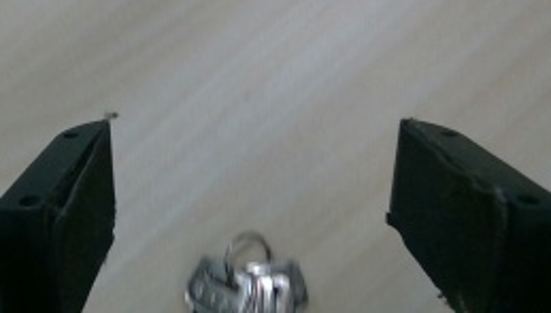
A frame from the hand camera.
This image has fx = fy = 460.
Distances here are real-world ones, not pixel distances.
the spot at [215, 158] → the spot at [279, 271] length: 51 millimeters
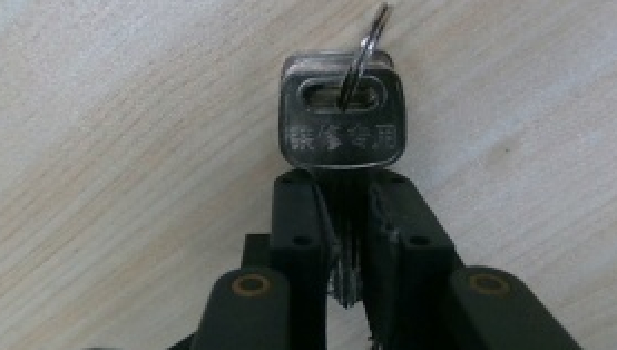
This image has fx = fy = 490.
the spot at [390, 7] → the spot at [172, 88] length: 48 millimeters
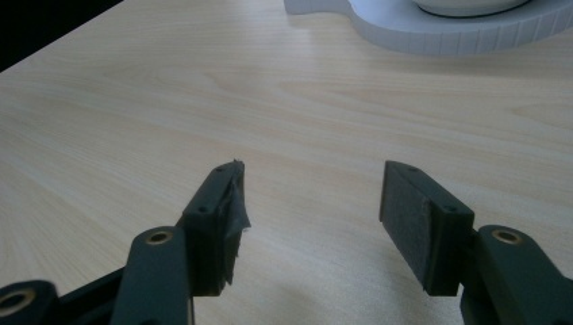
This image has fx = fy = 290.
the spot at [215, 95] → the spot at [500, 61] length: 204 millimeters
